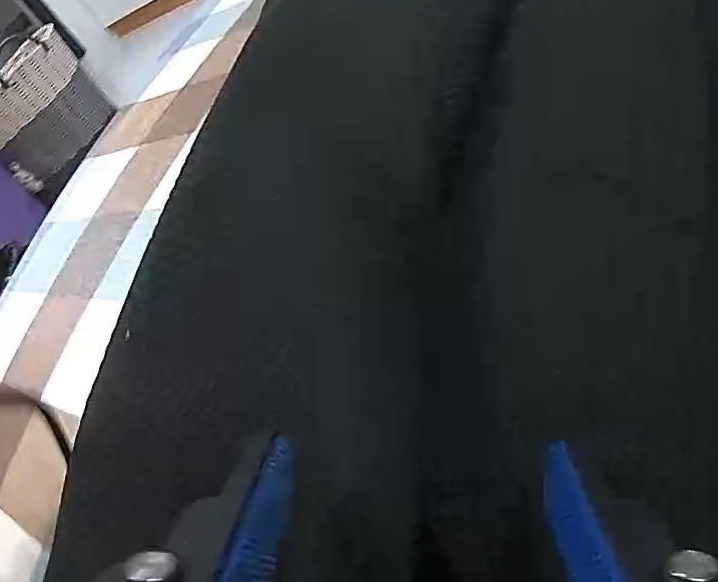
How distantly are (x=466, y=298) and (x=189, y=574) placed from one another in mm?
122

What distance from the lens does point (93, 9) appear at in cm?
309.5

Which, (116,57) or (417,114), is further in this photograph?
(116,57)

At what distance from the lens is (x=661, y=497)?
0.125 m

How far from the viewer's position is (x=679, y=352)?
14.0 cm

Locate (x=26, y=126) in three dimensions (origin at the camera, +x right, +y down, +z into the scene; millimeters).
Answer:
(-985, -480, 1578)

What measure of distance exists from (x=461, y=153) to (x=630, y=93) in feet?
0.205

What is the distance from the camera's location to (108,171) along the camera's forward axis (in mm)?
422

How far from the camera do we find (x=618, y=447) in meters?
0.136

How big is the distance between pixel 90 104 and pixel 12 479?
168.7 cm

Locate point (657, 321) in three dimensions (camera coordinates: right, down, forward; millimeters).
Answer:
(77, 8, 146)

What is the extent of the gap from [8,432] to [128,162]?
206mm

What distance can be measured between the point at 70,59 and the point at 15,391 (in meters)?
1.648

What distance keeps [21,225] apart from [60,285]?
1646 millimetres

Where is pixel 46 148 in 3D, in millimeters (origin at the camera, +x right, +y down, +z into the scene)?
(-946, -426, 1651)

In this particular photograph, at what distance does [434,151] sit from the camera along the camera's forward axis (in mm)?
205

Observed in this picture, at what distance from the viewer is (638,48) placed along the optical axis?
0.195 metres

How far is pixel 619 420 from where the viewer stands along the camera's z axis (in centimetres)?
13.9

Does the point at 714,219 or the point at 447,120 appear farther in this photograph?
the point at 447,120

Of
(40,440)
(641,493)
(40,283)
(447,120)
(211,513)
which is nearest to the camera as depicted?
(211,513)

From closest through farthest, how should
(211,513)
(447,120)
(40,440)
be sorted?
(211,513) → (447,120) → (40,440)

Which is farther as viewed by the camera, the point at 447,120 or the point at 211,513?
the point at 447,120

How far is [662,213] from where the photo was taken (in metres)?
0.160
